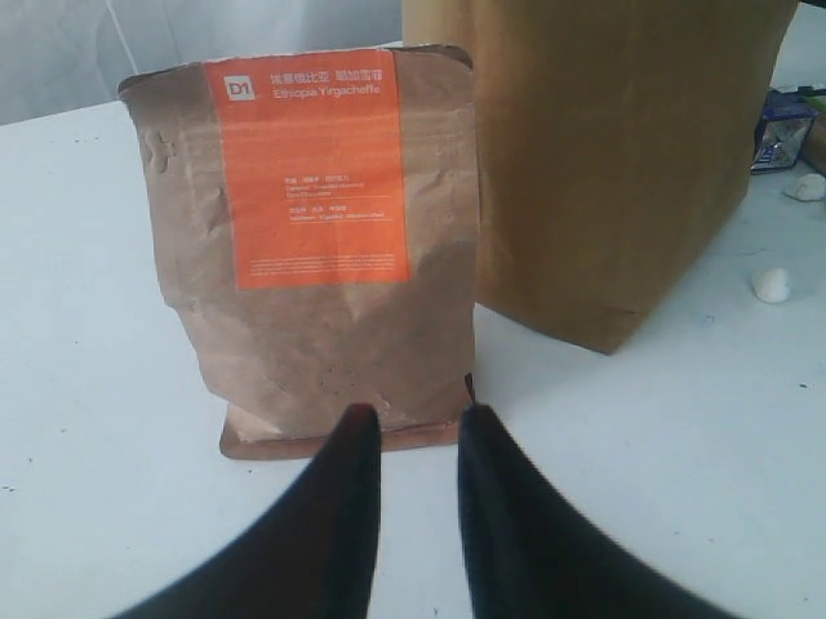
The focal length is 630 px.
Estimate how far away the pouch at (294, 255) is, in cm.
23.8
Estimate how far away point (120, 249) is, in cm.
44.0
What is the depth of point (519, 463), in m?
0.094
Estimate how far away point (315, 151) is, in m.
0.230
